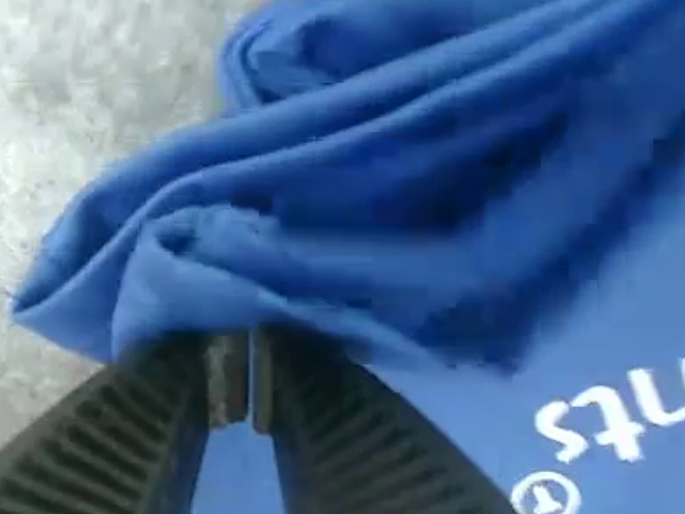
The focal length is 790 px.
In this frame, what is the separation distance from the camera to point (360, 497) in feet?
0.302

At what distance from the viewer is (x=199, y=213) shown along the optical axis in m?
0.117

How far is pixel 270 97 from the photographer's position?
0.404ft

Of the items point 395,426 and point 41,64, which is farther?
point 41,64

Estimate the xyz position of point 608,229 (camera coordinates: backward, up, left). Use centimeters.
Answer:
(-12.7, 0.4, -4.2)

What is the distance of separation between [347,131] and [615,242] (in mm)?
46

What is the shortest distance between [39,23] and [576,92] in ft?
0.286

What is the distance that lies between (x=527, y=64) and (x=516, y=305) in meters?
0.041

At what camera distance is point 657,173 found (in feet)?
0.404

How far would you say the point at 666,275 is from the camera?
129mm

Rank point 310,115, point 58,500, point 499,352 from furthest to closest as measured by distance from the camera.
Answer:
1. point 499,352
2. point 310,115
3. point 58,500

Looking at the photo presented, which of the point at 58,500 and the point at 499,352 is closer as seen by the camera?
the point at 58,500

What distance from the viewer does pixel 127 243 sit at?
11.9 cm

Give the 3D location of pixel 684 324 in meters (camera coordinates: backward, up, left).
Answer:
(-0.133, -0.011, -0.055)

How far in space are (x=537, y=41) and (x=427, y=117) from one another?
0.019 metres

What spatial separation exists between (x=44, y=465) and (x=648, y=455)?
105mm

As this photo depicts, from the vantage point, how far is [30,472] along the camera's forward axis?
89 millimetres

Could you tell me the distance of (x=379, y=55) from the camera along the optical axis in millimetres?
120

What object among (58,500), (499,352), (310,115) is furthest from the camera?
(499,352)

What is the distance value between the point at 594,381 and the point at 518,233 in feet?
0.099

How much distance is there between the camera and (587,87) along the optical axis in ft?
0.390

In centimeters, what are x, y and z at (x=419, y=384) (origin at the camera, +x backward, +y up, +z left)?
(-13.8, -2.2, -1.3)

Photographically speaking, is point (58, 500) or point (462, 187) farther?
point (462, 187)
